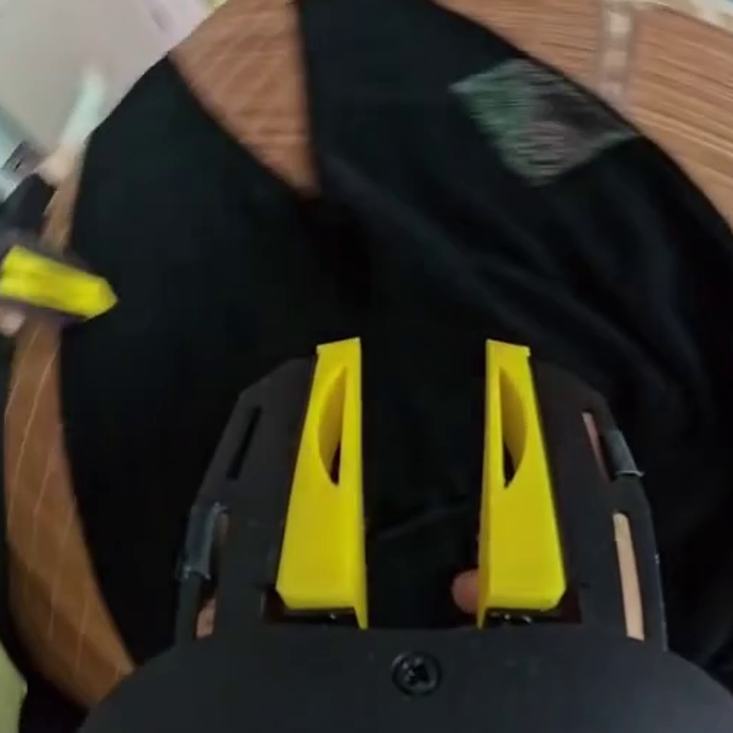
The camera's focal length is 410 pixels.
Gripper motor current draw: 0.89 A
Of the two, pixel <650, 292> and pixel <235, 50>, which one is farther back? Pixel <235, 50>
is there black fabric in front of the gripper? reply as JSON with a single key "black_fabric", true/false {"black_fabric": true}
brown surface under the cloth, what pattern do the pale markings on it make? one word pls Lines
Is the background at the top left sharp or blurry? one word Blurry
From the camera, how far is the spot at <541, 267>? 274 mm
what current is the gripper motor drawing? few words 0.89 A
